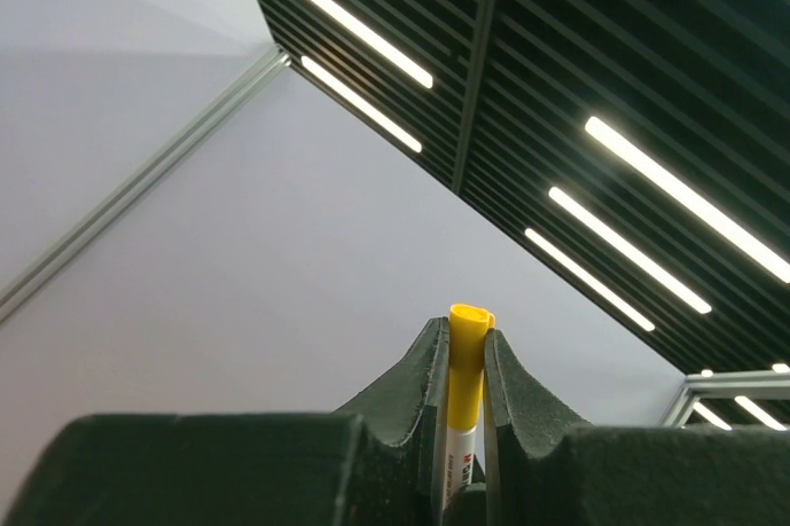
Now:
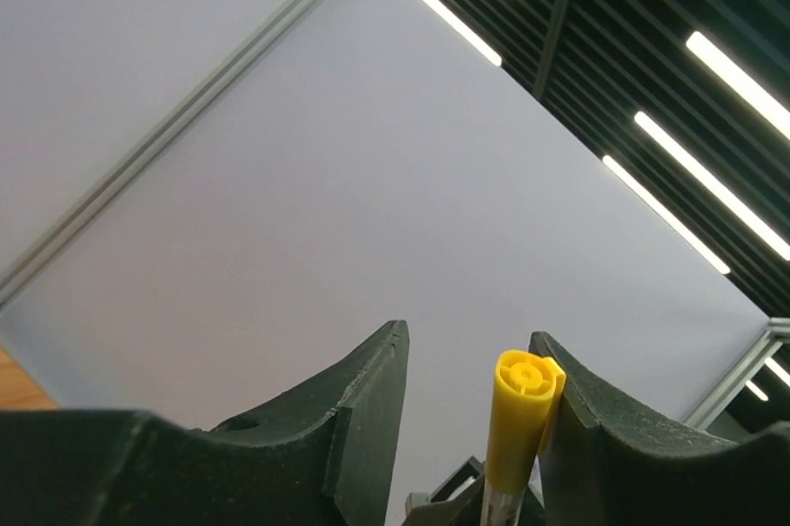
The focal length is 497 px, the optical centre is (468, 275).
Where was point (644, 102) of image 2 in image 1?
[557, 179]
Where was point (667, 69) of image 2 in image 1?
[573, 150]
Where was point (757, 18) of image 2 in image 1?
[642, 106]
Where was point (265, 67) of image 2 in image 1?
[185, 172]
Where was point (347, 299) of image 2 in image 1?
[278, 398]
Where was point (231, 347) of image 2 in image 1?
hidden
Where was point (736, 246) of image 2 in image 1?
[655, 304]
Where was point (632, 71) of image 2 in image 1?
[542, 153]
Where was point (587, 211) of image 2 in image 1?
[510, 289]
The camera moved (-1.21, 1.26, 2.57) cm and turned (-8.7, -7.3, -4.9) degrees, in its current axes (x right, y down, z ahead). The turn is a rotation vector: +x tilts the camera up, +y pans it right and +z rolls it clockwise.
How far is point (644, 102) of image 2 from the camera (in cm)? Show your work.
Match in image 1: (557, 179)
Lens distortion: small
With the camera's turn undone = (557, 179) rotated by (8.7, 7.3, 4.9) degrees = (642, 105)
Shift in y = 105 - 102 = 3 px, too small to triangulate
Depth: about 238.4 cm
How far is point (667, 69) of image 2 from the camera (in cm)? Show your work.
Match in image 1: (573, 150)
Lens distortion: small
With the camera's turn undone = (573, 150) rotated by (8.7, 7.3, 4.9) degrees = (664, 73)
Shift in y = 73 - 69 = 4 px, too small to triangulate
Depth: about 208.7 cm
